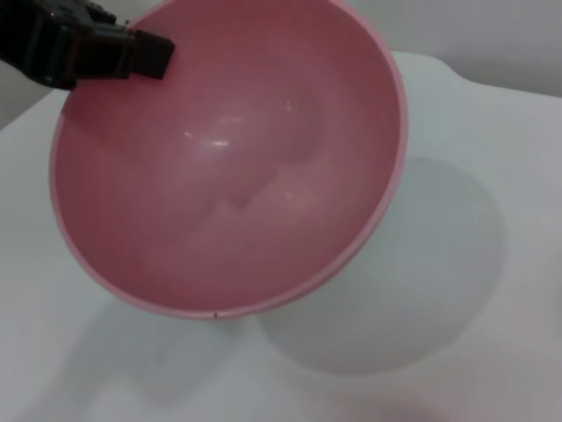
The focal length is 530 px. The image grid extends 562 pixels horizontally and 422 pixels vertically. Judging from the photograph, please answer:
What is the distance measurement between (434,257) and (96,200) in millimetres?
189

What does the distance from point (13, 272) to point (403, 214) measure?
297 mm

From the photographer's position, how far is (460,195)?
33.5 cm

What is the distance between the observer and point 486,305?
0.28 m

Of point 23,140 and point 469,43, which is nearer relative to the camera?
point 469,43

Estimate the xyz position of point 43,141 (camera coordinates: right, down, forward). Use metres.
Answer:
(-0.245, -0.072, 0.541)

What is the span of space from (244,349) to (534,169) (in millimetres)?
208

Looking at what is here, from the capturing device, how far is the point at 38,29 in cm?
21.1

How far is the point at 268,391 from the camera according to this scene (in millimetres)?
282

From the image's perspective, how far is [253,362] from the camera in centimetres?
29.7

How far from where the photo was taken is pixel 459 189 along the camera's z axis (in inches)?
13.35

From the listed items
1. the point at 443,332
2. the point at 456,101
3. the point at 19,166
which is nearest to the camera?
the point at 443,332

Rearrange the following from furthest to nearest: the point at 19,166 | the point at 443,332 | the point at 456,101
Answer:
the point at 19,166, the point at 456,101, the point at 443,332

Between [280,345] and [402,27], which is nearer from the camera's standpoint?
[280,345]

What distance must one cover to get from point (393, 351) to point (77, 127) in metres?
0.20

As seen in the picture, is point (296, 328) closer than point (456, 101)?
Yes

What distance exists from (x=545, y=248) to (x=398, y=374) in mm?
108

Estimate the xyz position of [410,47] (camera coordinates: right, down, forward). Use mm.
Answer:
(105, -140, 455)

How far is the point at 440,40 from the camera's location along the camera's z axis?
0.43 meters

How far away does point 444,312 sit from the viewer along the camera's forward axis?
28.4 cm

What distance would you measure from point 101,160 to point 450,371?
8.21 inches

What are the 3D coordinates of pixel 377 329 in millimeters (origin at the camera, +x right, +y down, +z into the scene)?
(49, 63, 289)

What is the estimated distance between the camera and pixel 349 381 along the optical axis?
0.896ft
